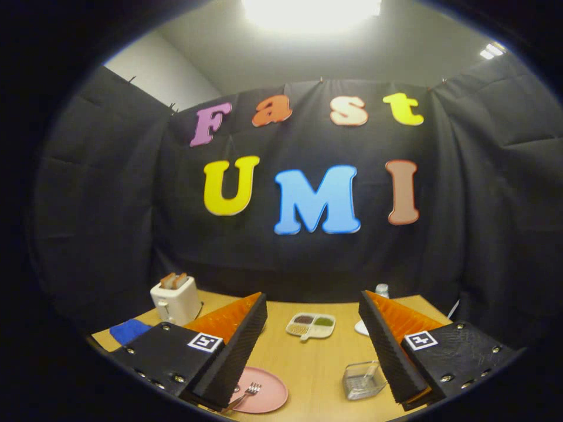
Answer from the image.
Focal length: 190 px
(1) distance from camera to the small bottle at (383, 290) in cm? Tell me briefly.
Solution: Approximately 47.8 centimeters.
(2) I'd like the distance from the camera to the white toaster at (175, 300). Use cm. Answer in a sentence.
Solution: It's roughly 45.1 centimeters from the lens.
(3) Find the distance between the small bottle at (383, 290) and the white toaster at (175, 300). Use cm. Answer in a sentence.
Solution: They're about 63.4 centimeters apart.
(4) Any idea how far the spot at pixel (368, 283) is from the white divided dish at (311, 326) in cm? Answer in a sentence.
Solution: That's roughly 31.9 centimeters.
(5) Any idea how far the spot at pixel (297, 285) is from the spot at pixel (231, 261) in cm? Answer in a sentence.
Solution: That's roughly 31.2 centimeters.
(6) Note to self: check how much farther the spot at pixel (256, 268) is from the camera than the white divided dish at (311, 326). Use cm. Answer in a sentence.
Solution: The spot at pixel (256, 268) is 29.3 centimeters farther back.
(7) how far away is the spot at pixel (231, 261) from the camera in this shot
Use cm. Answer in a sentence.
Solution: I'd say 81.5 centimeters.
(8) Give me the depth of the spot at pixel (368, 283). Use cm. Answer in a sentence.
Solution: I'd say 65.8 centimeters.
